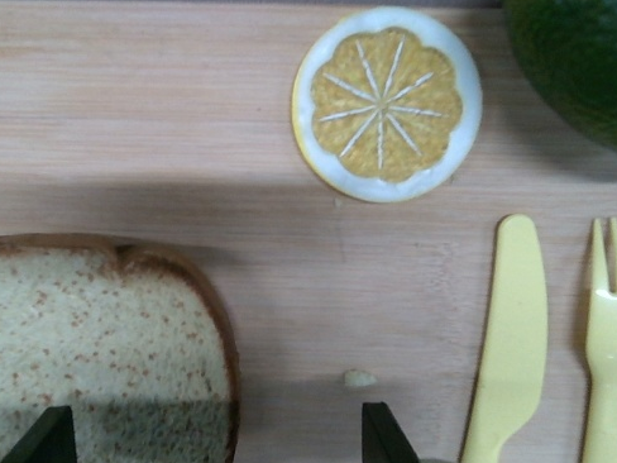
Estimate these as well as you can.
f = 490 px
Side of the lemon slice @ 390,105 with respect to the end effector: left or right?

Right

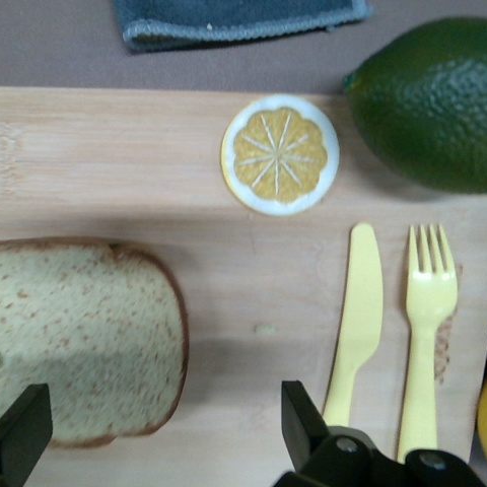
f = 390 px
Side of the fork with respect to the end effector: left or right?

Right

